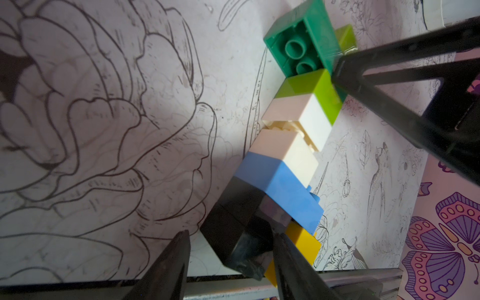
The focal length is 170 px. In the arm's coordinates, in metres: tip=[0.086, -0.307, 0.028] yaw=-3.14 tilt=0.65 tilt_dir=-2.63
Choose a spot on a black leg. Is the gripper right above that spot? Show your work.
Black leg: at (233, 215)
Spot straight below the gripper: (232, 242)
Offset right in the image ≈ 0.003 m
Offset up in the image ≈ 0.014 m
Image right, in the arm's axes = (cos(yaw), sin(yaw)) = (cos(-3.14), sin(-3.14)) = (-1.000, -0.002)
Image up, in the arm's axes = (-sin(yaw), cos(yaw)) = (0.002, -1.000)
Move = offset right × image right + offset up × image up = 0.003 × (-1.000, -0.002) + 0.014 × (0.002, -1.000) = (-0.003, -0.014) m
Target = tip + move = (0.086, -0.307) + (-0.003, -0.014) = (0.083, -0.321) m
Distance to move = √((-0.003)² + (-0.014)²) = 0.014 m
Lined up (within 0.02 m)? 0.014 < 0.02, so yes
